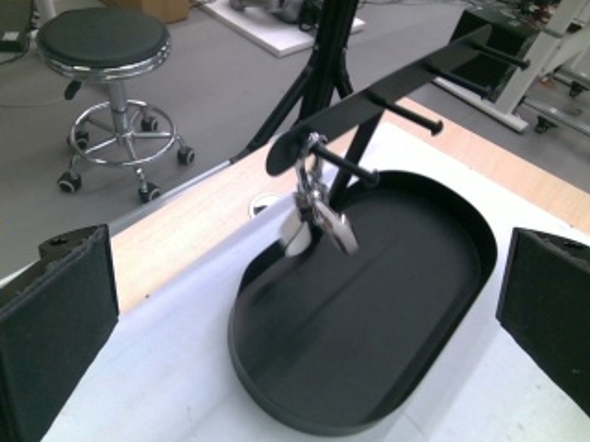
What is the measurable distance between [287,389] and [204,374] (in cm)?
6.2

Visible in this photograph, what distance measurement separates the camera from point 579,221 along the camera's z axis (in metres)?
0.524

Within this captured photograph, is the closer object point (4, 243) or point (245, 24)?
point (4, 243)

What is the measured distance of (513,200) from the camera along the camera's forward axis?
49.9 cm

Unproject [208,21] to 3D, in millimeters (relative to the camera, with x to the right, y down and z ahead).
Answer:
(-469, -1074, 2120)

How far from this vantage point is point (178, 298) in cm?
32.8

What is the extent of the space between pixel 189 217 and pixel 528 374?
337 millimetres

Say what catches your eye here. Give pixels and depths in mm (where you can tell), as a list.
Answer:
- clip (319, 209)
- tray (248, 367): 299 mm

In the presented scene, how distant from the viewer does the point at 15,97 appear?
4.651 ft

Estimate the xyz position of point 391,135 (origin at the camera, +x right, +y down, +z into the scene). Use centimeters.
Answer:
(12.7, -11.3, 54.5)

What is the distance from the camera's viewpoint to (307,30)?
2192 millimetres

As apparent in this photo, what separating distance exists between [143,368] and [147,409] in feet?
0.095

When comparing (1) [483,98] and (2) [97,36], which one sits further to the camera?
(1) [483,98]

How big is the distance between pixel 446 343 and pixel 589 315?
272 millimetres

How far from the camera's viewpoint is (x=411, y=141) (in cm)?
54.4

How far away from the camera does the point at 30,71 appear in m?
1.532

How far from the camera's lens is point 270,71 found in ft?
6.147

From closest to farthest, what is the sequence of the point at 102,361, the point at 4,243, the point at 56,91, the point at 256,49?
1. the point at 102,361
2. the point at 4,243
3. the point at 56,91
4. the point at 256,49
